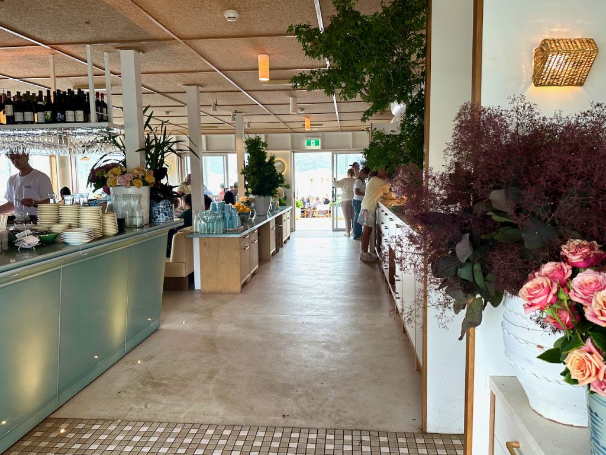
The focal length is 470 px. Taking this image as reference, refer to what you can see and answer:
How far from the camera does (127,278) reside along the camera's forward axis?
3965 mm

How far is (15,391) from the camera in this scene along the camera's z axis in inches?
103

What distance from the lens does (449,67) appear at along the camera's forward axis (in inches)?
102

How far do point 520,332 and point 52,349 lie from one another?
279cm

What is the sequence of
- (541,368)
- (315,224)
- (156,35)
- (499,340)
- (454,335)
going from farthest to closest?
(315,224) > (156,35) > (454,335) > (499,340) > (541,368)

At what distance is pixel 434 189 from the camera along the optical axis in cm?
143

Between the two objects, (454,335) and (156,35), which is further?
(156,35)

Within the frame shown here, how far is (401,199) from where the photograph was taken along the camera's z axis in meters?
1.61

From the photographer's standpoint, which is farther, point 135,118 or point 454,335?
point 135,118

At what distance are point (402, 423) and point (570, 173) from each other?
2220 mm

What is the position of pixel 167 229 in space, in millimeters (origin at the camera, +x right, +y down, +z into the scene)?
(-1355, 21, 4660)

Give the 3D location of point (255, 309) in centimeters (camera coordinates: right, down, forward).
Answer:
(-54, 95, 538)

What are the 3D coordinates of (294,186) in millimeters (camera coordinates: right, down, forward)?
(-255, -1220, 13797)

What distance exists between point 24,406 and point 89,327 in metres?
0.74

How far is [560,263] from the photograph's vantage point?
103 cm

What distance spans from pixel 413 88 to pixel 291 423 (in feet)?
7.68

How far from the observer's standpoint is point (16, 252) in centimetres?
287

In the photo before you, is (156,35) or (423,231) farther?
(156,35)

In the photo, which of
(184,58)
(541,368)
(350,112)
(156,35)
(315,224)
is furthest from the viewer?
(315,224)

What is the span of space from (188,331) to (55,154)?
2242 millimetres

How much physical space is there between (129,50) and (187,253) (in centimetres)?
267

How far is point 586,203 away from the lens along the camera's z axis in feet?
3.65

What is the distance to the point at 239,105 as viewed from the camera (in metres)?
8.55
